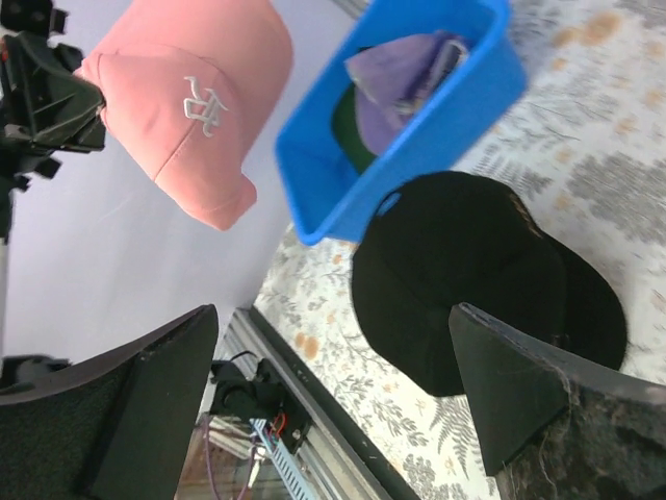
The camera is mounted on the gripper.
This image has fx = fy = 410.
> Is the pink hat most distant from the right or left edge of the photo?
Right
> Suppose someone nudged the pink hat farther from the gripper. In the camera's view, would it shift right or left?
Left
